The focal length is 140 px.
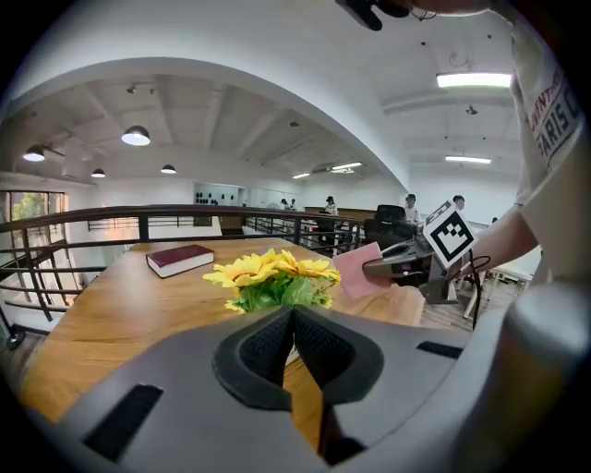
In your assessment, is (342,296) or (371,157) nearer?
(342,296)

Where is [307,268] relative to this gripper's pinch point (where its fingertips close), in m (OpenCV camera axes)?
(0.011, -0.013, 0.074)

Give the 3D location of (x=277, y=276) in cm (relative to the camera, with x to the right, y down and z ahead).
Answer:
(-2.0, 5.0, 17.7)

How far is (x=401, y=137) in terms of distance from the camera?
2.743m

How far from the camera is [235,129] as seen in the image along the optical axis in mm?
3516

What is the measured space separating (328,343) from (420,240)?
0.235 metres

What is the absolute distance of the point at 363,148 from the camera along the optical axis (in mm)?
1860

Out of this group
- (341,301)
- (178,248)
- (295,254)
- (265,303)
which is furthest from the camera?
(295,254)

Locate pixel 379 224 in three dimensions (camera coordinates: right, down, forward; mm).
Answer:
(895, -146, 1311)

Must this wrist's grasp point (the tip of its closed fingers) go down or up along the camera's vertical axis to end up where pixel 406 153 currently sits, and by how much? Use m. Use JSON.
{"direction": "up", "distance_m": 2.734}

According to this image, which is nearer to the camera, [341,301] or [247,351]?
[247,351]

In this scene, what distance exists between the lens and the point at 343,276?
0.280m

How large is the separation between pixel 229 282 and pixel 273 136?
4.972 m

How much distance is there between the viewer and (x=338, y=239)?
268.6cm

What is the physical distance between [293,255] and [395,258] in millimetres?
558

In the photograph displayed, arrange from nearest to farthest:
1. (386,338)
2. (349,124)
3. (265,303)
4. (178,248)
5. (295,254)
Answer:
(386,338)
(265,303)
(178,248)
(295,254)
(349,124)

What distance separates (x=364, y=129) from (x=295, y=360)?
2.672m

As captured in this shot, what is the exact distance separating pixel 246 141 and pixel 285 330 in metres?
5.652

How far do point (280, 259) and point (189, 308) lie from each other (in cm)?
25.8

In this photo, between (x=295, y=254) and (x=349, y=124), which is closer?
(x=295, y=254)

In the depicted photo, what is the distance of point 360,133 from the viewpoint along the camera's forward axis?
1655mm

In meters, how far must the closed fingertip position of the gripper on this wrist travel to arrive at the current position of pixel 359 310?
0.300

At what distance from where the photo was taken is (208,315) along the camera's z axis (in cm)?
24.8

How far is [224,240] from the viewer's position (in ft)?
2.868

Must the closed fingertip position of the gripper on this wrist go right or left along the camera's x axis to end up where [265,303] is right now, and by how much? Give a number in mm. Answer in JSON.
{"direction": "left", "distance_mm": 43}

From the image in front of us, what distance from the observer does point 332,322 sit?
75 mm

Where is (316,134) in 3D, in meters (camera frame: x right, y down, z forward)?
(0.680, -3.004, 3.469)
